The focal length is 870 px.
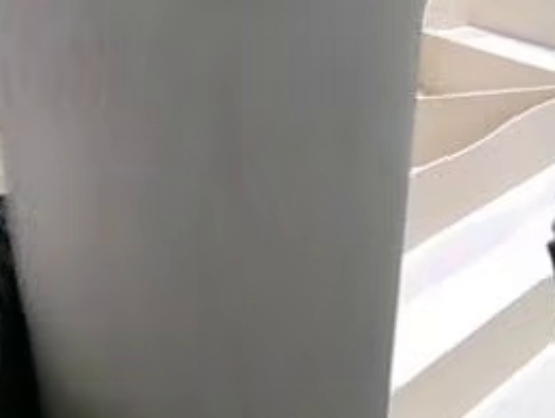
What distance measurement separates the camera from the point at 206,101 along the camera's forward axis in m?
0.06

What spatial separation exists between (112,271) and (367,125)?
0.02 meters

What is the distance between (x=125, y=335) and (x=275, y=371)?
13 mm

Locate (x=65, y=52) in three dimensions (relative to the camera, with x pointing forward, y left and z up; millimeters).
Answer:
(63, 16, 12)

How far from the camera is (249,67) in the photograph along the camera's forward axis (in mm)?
62

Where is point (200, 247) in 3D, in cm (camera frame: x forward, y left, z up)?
(6.6, 0.6, -0.3)

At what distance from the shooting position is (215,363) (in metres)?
0.07

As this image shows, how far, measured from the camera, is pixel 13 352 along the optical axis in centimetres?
7.7

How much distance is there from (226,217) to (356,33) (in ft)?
0.06

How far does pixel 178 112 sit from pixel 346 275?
20mm

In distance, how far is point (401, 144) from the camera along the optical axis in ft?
0.24

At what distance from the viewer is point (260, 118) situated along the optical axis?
0.208ft

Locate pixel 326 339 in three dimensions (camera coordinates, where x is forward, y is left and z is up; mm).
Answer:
(73, -4, -11)

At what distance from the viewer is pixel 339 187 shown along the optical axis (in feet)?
0.22

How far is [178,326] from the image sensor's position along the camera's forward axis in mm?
69

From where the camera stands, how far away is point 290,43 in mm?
62
